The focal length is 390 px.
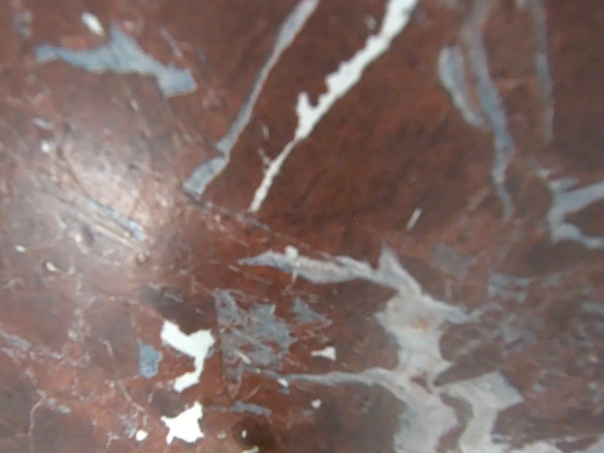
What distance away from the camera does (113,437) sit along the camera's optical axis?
0.087 m

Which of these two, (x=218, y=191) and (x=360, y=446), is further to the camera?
(x=360, y=446)

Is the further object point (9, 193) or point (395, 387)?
point (395, 387)

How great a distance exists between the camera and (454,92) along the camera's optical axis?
60 millimetres

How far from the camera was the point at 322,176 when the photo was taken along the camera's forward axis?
0.064m

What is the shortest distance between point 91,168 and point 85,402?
0.174 feet

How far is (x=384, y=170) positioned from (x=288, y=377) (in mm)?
44

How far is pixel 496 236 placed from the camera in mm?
70

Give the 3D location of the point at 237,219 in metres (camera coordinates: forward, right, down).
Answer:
(0.066, -0.011, -0.001)

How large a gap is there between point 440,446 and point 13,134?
4.12 inches

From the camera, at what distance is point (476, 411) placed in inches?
3.48

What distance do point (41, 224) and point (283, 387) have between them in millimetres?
56

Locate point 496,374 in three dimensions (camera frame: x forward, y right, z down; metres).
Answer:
(0.084, 0.039, 0.029)

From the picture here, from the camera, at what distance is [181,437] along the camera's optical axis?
0.088 metres

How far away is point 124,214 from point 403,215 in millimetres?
47

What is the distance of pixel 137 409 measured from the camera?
8.4 centimetres

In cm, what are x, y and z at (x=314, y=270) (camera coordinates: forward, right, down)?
(7.1, 0.2, 0.8)

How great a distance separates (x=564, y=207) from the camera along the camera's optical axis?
69 mm

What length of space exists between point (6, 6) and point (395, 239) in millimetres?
65

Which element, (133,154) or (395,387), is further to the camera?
(395,387)

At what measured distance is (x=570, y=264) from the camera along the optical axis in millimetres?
74
